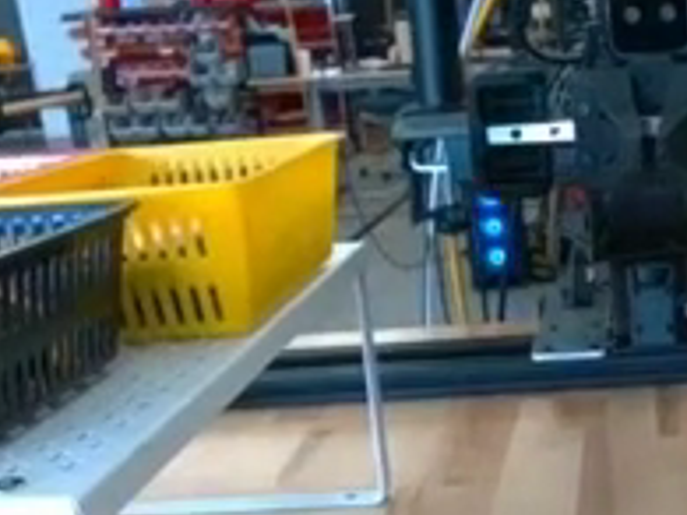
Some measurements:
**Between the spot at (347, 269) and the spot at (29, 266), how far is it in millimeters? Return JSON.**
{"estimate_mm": 217}

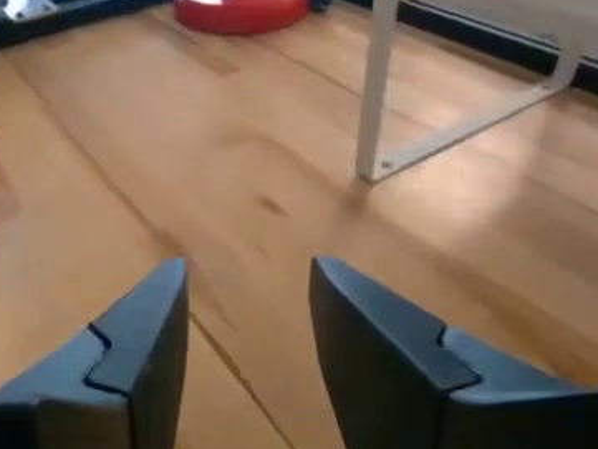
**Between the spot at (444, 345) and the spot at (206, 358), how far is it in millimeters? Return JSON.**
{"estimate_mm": 191}

